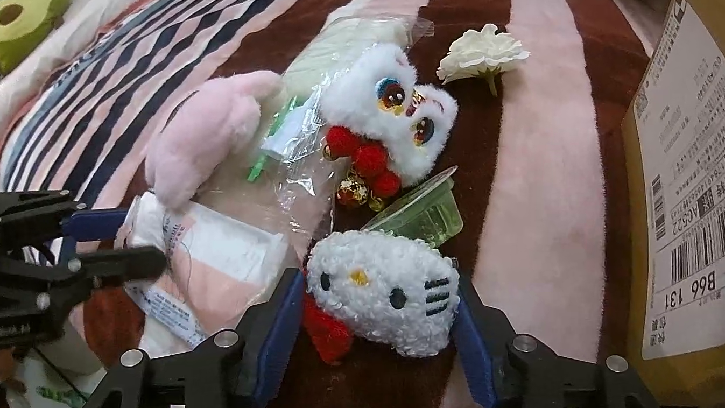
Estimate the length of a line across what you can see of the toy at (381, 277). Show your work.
True size ≈ 3.7 cm
Opposite edges: (381, 232), (381, 342)
Apparent size = 342 - 232 = 110 px
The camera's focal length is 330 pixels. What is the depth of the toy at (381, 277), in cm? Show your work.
Depth = focal length · true size / apparent size = 330 · 3.7 / 110 = 11.1 cm
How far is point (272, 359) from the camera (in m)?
0.076
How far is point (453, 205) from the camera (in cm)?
12.6
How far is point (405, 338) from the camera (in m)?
0.101
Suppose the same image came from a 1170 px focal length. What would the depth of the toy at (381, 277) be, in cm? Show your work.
Depth = focal length · true size / apparent size = 1170 · 3.7 / 110 = 39.4 cm
